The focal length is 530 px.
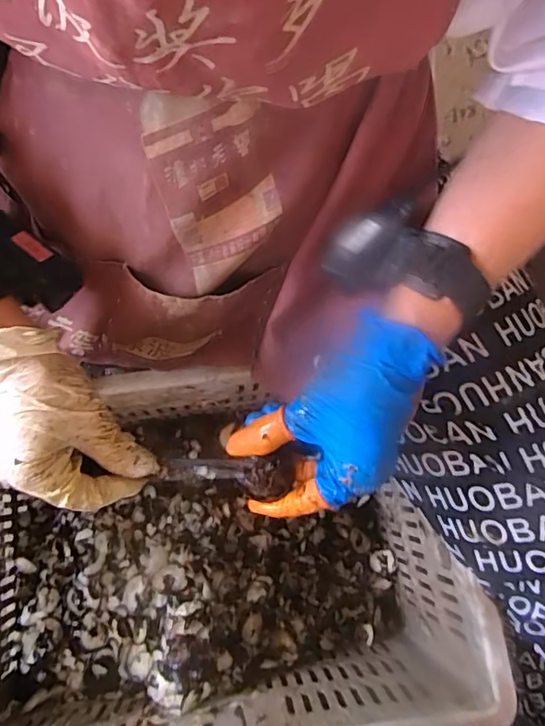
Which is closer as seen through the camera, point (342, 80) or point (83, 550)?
point (342, 80)

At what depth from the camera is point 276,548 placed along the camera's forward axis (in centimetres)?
61.2

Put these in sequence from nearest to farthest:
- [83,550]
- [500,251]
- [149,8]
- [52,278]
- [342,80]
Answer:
[149,8], [342,80], [500,251], [52,278], [83,550]

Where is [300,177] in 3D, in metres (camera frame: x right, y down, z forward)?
(0.016, -0.112, 0.320)

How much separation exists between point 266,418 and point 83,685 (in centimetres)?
41.8

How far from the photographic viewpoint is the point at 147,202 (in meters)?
0.303

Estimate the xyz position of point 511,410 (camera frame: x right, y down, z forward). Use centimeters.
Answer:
(16.3, 3.2, 37.6)

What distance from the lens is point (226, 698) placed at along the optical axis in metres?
0.483

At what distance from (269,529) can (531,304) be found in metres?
0.374

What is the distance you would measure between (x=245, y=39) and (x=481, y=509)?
1.111 ft

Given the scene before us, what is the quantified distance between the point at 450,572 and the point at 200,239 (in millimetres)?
358

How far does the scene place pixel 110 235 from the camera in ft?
1.092

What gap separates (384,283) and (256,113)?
0.432ft

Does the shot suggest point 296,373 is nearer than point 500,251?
No

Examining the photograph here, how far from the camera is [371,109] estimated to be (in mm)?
318

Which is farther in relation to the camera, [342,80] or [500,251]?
[500,251]

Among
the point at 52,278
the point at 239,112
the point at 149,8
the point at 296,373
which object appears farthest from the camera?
the point at 296,373

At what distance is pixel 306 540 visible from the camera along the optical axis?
628mm

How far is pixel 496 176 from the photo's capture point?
29.7cm

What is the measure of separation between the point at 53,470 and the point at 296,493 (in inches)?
5.72

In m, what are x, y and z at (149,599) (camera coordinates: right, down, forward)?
(-0.123, 0.235, 0.527)

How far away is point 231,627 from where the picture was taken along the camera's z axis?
0.519m

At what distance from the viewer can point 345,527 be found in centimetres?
66.6
